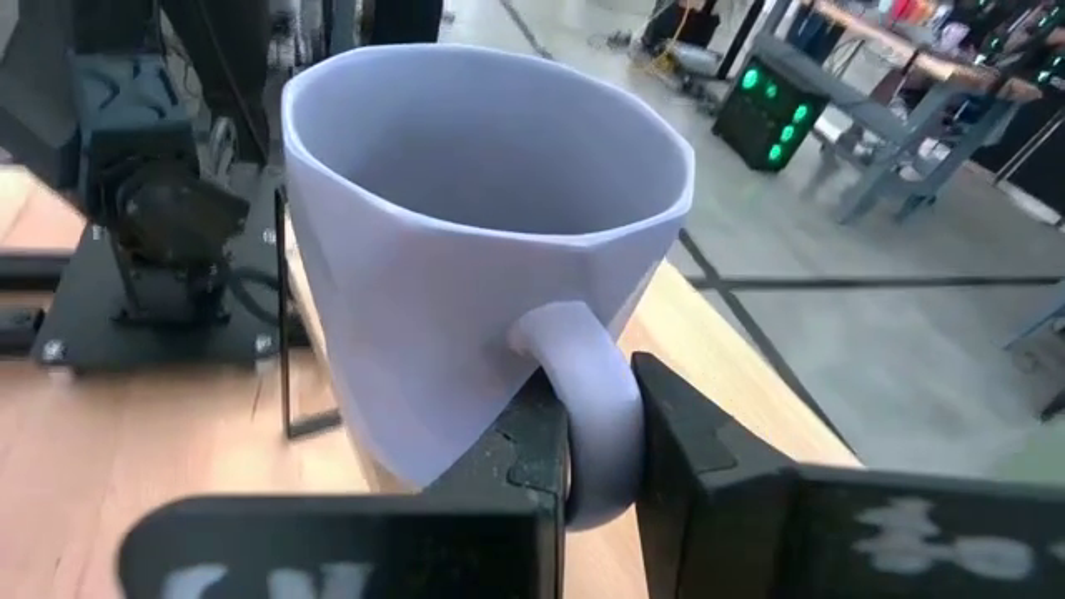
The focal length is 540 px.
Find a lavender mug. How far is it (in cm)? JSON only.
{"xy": [475, 250], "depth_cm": 8.9}
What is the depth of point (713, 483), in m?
0.061
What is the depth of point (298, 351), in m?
0.365
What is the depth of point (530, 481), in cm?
6.0
